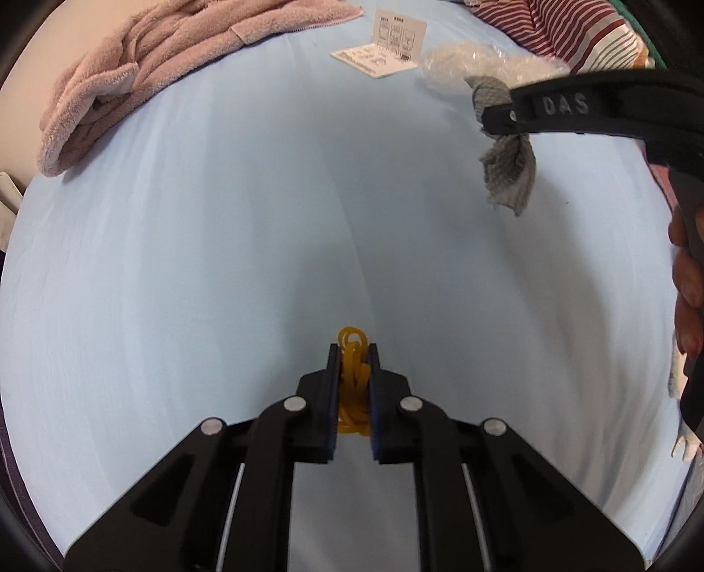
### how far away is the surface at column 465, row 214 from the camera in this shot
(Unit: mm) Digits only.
170

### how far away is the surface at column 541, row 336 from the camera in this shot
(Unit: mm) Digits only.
146

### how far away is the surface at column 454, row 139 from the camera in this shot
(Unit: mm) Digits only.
190

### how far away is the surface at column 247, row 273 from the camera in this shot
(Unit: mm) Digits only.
163

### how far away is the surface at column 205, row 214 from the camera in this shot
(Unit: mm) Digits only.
176

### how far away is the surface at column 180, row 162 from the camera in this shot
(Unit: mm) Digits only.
195

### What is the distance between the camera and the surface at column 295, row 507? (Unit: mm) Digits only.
122

